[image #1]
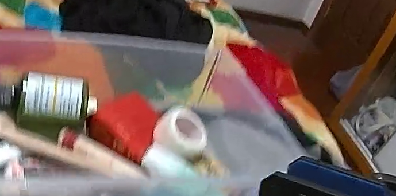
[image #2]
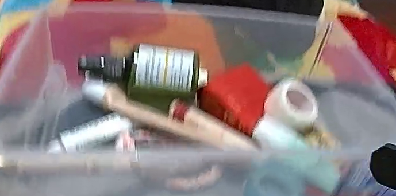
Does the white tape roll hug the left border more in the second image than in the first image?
No

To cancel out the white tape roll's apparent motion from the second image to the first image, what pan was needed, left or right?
Left

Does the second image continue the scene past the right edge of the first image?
No

